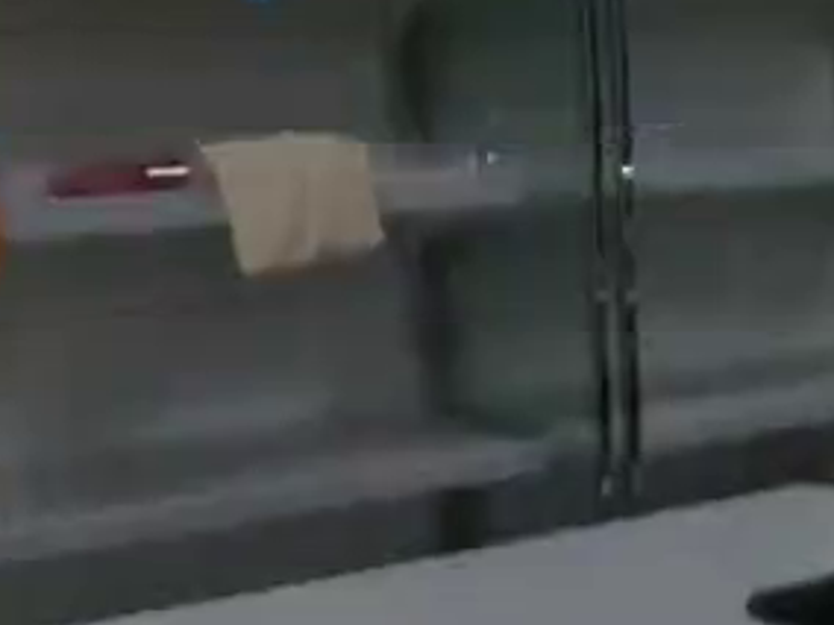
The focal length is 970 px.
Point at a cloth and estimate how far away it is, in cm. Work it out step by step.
Location: (289, 177)
Edges: (226, 211), (370, 184)
Size in the image = √((370 − 226)² + (211 − 184)²) = 147 px
Physical size ≈ 18.6 cm
Depth = focal length × physical size / size in the image = 970 × 18.6 / 147 = 122.7 cm
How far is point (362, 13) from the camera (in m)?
1.535
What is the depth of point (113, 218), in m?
1.120
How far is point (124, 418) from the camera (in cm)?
150.6
